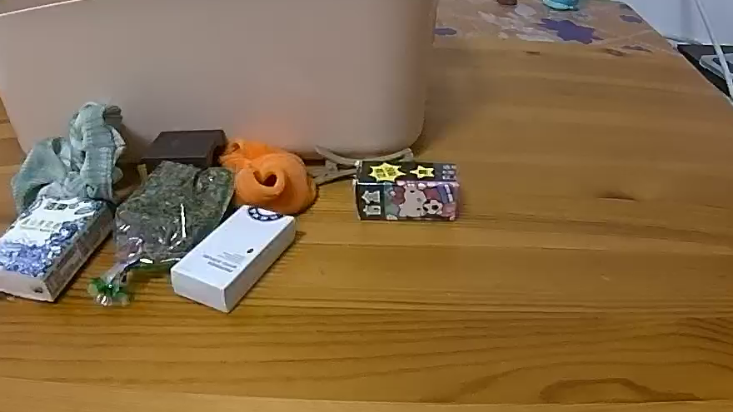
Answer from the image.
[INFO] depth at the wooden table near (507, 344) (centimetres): 25
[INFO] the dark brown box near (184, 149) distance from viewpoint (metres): 0.33
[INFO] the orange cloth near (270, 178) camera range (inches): 13
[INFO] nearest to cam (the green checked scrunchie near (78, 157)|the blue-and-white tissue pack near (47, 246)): blue-and-white tissue pack
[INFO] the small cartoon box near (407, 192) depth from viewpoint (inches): 12
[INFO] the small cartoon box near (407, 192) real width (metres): 0.03
